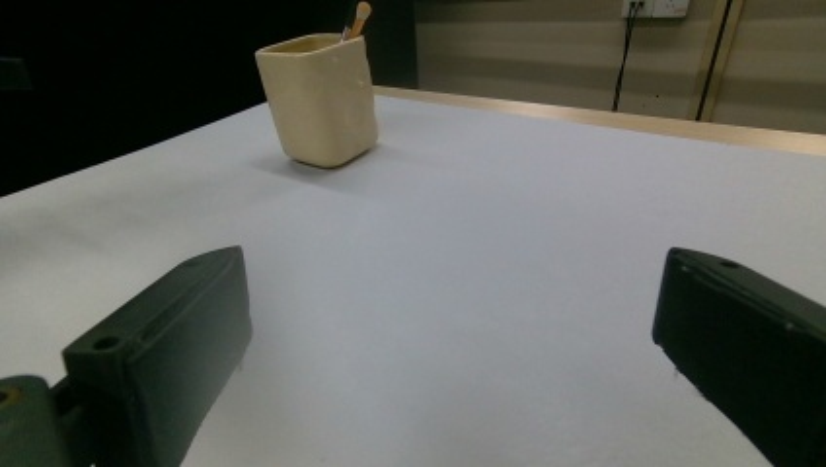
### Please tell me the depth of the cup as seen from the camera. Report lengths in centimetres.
35.9

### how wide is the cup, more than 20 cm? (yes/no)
no

